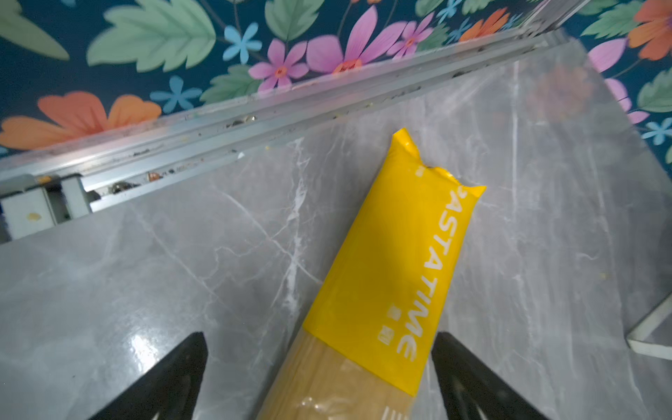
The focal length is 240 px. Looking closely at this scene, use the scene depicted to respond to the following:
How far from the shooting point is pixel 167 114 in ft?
0.664

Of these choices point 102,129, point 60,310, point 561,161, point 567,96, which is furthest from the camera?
point 567,96

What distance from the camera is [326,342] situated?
133 millimetres

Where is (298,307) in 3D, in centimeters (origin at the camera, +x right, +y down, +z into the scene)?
(-1.5, 5.8, 15.3)

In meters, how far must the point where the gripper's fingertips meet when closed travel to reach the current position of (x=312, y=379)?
0.048

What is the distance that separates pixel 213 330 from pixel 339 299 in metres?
0.076

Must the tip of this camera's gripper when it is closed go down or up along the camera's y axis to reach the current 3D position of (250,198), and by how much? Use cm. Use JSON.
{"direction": "up", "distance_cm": 6.0}

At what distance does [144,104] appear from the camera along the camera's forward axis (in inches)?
7.30

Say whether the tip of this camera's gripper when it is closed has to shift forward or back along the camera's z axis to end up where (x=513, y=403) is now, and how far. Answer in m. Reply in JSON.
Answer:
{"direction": "back", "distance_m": 0.035}

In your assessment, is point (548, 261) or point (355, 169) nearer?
point (355, 169)

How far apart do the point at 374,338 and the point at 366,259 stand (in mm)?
42

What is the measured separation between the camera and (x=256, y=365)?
0.139 meters

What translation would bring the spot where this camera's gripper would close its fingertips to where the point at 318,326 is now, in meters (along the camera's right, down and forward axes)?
(-0.002, 0.011, 0.043)

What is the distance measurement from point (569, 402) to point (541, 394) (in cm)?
3.0

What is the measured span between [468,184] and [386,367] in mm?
169

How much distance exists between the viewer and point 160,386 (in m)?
0.063

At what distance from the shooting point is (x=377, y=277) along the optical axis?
0.478 feet

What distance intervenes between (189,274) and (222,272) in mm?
18

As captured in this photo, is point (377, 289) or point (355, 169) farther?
point (355, 169)

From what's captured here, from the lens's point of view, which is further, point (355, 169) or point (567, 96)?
point (567, 96)

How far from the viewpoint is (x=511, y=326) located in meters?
0.195

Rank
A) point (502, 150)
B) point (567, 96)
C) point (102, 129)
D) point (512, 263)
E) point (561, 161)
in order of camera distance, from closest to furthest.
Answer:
point (102, 129) < point (512, 263) < point (502, 150) < point (561, 161) < point (567, 96)

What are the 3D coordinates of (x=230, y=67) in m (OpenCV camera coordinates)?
(-0.076, -0.114, 0.196)

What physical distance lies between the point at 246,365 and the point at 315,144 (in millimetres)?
149

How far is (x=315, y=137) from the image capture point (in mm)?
188

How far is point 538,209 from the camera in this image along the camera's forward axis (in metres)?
0.237

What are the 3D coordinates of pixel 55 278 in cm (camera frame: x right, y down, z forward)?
(-14.3, 3.3, 12.5)
